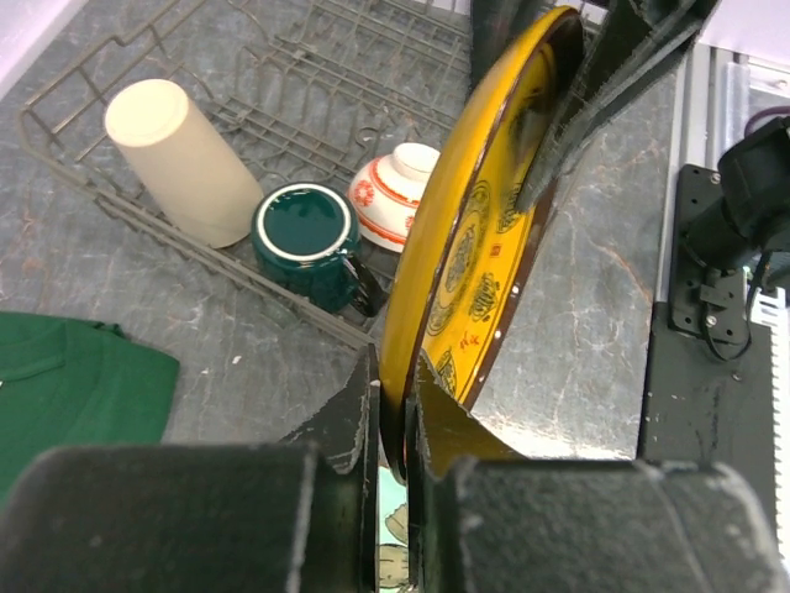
Question: Want the green cloth at (80, 386) closer to the image centre? Push it from which side, left or right?
Answer: left

Question: If you guide a person facing the camera toward the beige tumbler by clock directions, with 12 straight ahead, is it closer to 3 o'clock or 9 o'clock?
Answer: 3 o'clock

Question: Which side edge, right or left, could the beige tumbler reach with the shorter sideways trip?
Answer: left

Question: To slide the green cloth at (80, 386) to the nearest side edge of the photo, which way should it move, left or right?
Answer: left

